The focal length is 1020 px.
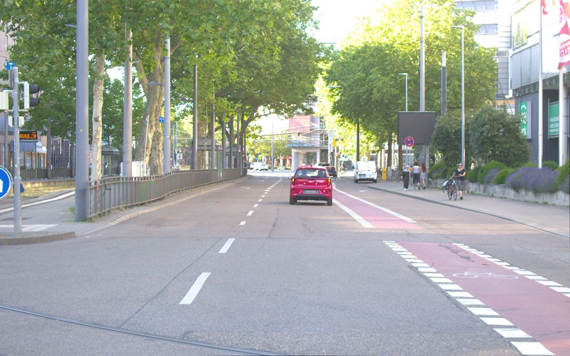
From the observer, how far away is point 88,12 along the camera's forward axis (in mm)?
24819

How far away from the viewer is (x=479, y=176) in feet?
169

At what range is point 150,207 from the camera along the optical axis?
3015cm

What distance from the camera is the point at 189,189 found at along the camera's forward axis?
148 ft

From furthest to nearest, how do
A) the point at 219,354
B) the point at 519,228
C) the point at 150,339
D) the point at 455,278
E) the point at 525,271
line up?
the point at 519,228, the point at 525,271, the point at 455,278, the point at 150,339, the point at 219,354

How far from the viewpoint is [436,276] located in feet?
45.7

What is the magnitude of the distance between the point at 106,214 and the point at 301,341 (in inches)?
701

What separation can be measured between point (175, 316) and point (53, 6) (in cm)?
1823

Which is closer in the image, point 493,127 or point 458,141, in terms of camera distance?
point 493,127

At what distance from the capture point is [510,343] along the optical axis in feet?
28.9

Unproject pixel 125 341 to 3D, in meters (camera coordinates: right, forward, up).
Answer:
(-1.38, 8.85, -1.44)

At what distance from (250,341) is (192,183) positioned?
37.8 m

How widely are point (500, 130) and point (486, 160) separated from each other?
11.6 m

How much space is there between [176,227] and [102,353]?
1506 cm

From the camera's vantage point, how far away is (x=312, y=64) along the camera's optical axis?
7609 centimetres

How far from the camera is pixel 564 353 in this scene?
835 centimetres

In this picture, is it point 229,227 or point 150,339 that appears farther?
point 229,227

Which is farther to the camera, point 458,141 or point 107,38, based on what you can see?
point 458,141

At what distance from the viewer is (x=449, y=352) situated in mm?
8276

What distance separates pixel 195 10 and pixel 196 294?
16.2 meters

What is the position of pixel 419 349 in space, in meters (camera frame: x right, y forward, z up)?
(1.13, 8.42, -1.44)

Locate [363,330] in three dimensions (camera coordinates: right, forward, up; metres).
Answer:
(0.73, 9.25, -1.41)

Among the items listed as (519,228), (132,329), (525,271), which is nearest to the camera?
(132,329)
